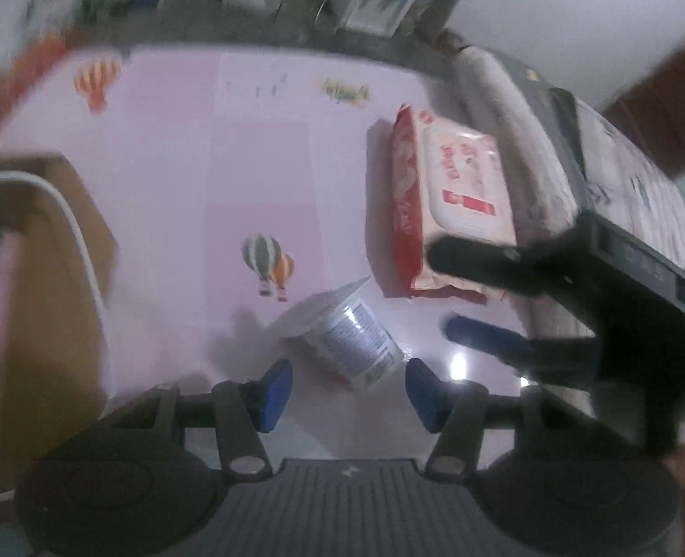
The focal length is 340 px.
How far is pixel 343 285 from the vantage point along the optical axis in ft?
0.887

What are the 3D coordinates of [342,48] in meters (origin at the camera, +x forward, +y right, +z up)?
(1.089, -0.004, 0.874)

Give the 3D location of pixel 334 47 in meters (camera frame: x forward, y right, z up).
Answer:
(1.078, -0.035, 0.870)

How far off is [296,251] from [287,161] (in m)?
0.089

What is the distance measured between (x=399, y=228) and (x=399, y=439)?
169 millimetres

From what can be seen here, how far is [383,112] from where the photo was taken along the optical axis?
0.353 m

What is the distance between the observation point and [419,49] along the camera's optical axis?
126.9 cm

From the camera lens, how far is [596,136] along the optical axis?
0.373 meters

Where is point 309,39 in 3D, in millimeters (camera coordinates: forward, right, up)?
(1054, -126, 898)

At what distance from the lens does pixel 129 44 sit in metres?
0.810

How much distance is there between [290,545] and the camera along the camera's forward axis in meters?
0.039

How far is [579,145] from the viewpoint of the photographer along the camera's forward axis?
376 millimetres

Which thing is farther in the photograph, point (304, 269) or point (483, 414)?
point (304, 269)

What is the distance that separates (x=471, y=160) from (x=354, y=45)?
1.152m

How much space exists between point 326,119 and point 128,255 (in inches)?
8.97

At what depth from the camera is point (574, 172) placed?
0.321 meters

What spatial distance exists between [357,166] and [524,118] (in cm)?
20.0

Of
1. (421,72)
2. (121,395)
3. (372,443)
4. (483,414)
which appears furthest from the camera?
(421,72)

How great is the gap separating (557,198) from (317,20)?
1333 millimetres

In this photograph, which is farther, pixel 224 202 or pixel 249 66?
pixel 249 66

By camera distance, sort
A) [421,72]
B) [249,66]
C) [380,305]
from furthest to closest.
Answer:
[421,72], [249,66], [380,305]

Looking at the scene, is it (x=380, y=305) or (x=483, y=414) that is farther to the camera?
(x=380, y=305)

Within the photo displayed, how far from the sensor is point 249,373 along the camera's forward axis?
227mm
